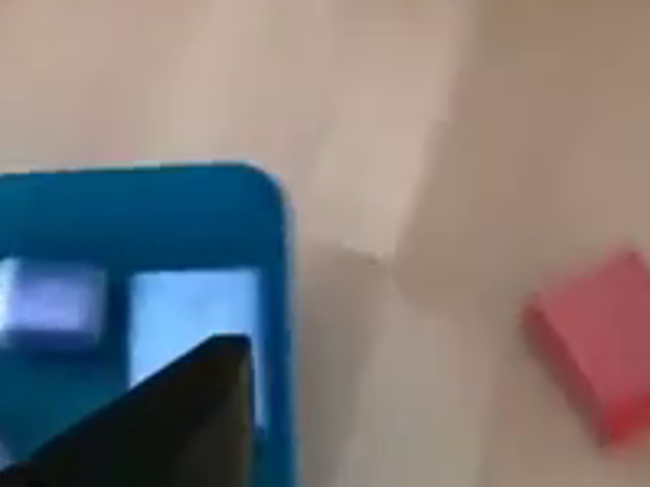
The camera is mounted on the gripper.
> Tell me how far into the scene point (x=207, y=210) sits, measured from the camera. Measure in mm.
352 millimeters
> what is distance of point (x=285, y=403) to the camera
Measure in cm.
34.2 centimeters
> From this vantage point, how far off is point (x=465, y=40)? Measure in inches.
17.3 inches
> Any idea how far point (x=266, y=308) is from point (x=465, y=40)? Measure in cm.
15.4 centimeters
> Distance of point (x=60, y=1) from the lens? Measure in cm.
44.7 centimeters
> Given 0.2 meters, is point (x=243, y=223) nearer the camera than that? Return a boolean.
false
